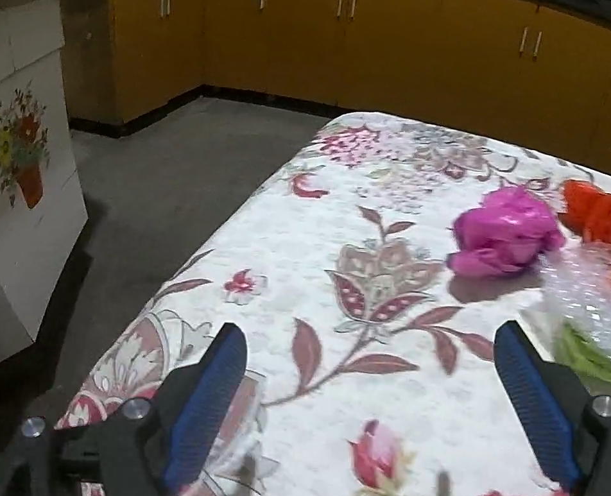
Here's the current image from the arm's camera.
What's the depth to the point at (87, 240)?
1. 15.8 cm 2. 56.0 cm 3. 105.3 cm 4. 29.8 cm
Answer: 3
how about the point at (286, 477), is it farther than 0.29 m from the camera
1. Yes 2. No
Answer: 2
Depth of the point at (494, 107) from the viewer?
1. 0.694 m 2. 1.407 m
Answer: 2
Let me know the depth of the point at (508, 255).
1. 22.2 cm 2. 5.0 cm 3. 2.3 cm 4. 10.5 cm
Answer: 1
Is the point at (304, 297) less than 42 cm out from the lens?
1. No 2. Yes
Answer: 2
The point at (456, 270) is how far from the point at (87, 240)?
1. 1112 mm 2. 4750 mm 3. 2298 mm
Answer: 1
